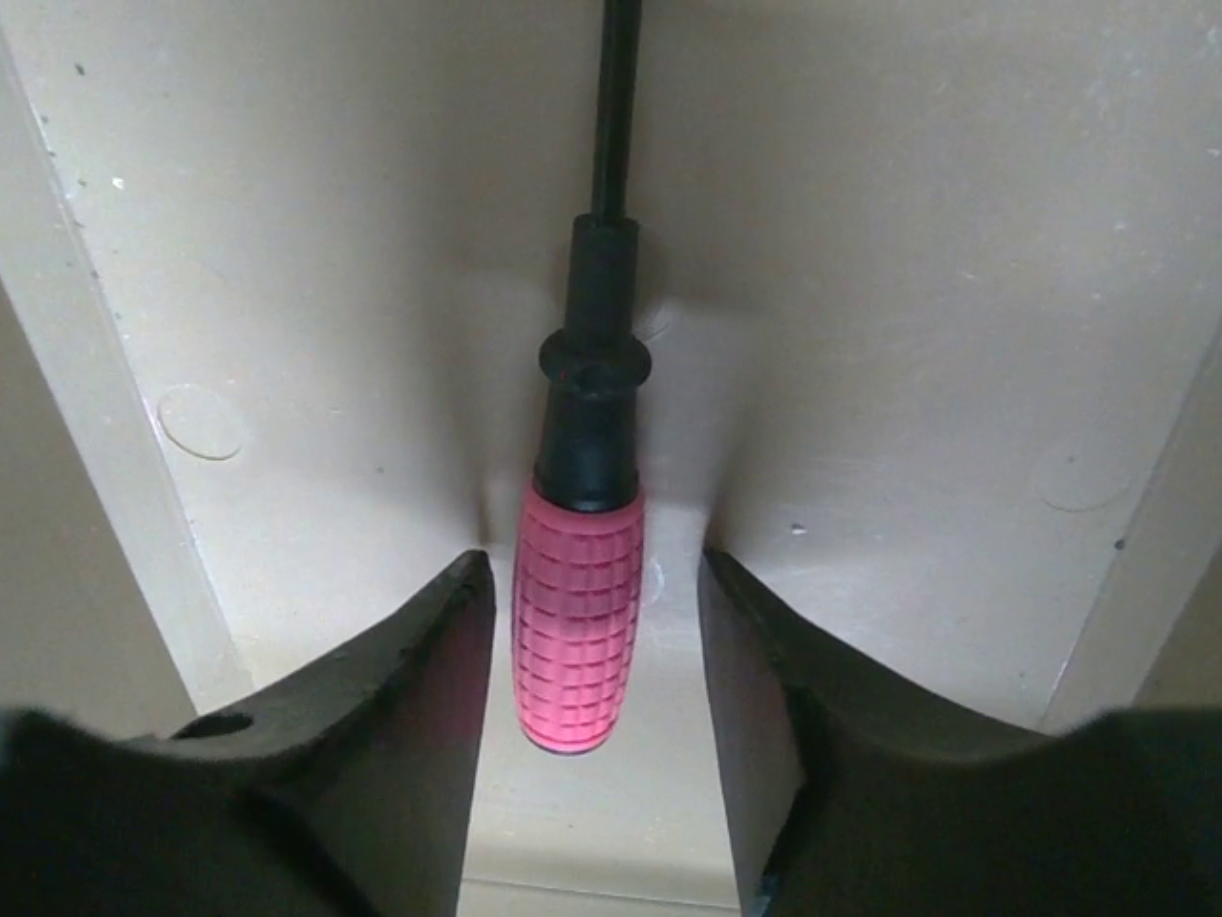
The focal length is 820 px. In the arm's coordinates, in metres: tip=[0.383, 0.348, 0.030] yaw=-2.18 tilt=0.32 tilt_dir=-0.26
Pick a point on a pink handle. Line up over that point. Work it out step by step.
Pink handle: pixel (579, 549)
Going straight down, the gripper lands at: (597, 561)
Gap right in the image ≈ -0.002 m
Gap up in the image ≈ 0.013 m
Image right, in the arm's axes = (cos(yaw), sin(yaw)) = (cos(-2.18), sin(-2.18)) = (-0.572, -0.820)
Image up, in the arm's axes = (-sin(yaw), cos(yaw)) = (0.820, -0.572)
Move = gap right × image right + gap up × image up = -0.002 × (-0.572, -0.820) + 0.013 × (0.820, -0.572) = (0.012, -0.006) m
New position = tip + move = (0.383, 0.348) + (0.012, -0.006) = (0.395, 0.342) m
Distance to move = √(0.012² + (-0.006)²) = 0.013 m
Lined up already (within 0.02 m)? 0.013 < 0.02, so yes
